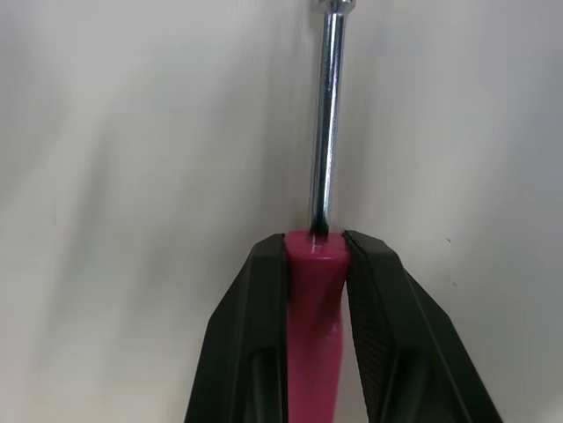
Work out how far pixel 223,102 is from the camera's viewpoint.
8.8 cm
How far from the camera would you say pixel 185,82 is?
8.7 cm
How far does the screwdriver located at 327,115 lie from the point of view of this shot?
8.6 cm
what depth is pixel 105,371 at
11.5 cm
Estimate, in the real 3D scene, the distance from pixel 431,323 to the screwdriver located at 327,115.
5.2 cm
